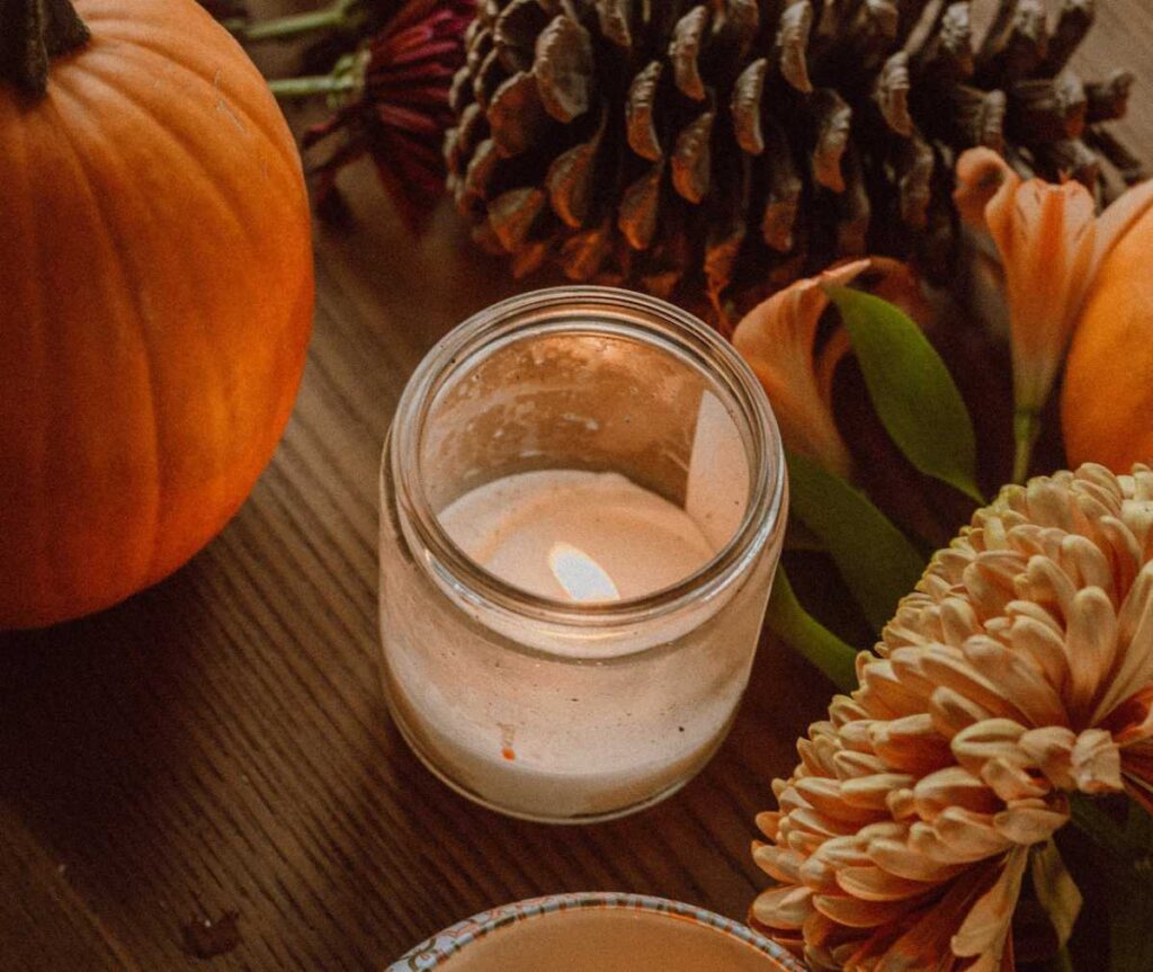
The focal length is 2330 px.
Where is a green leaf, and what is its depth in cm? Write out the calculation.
Position in the image: (911, 389)
Opposite edges: (845, 287), (977, 501)
Apparent span = sqrt((977 - 845)^2 + (501 - 287)^2) = 251 px
Physical span ≈ 4.9 cm
Distance from the camera = focal length * physical span / apparent span = 2330 * 4.9 / 251 = 45.5 cm
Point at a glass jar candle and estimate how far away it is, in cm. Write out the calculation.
Position in the image: (574, 550)
Opposite edges: (542, 818), (607, 292)
Apparent span = sqrt((607 - 542)^2 + (818 - 292)^2) = 530 px
Physical span ≈ 9.7 cm
Distance from the camera = focal length * physical span / apparent span = 2330 * 9.7 / 530 = 42.6 cm
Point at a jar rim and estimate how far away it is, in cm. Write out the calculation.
Position in the image: (634, 327)
Opposite edges: (385, 444), (783, 462)
Apparent span = sqrt((783 - 385)^2 + (462 - 444)^2) = 398 px
Physical span ≈ 6.9 cm
Distance from the camera = focal length * physical span / apparent span = 2330 * 6.9 / 398 = 40.4 cm
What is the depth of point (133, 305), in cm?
40.2
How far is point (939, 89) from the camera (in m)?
0.470
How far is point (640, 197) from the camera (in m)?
0.456
